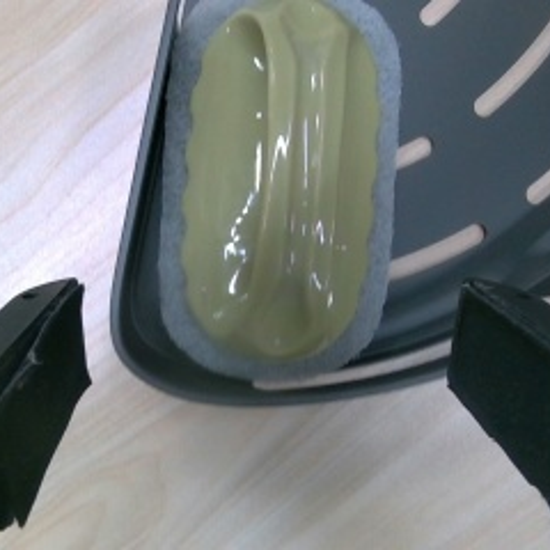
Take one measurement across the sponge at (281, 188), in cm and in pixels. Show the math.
Real size ≈ 7.6 cm
Endpoints: (164, 182), (393, 194)
Size in pixels = √((393 - 164)² + (194 - 182)²) = 229 px
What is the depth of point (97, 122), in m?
0.186
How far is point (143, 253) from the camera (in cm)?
17.6
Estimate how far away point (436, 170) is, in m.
0.193
